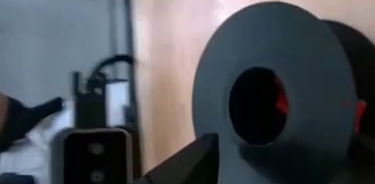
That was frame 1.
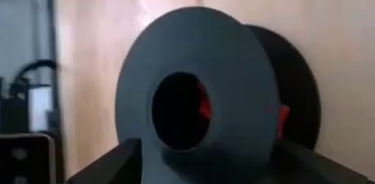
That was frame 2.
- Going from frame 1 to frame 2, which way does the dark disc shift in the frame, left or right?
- Left.
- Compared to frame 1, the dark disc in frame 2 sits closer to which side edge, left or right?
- Left.
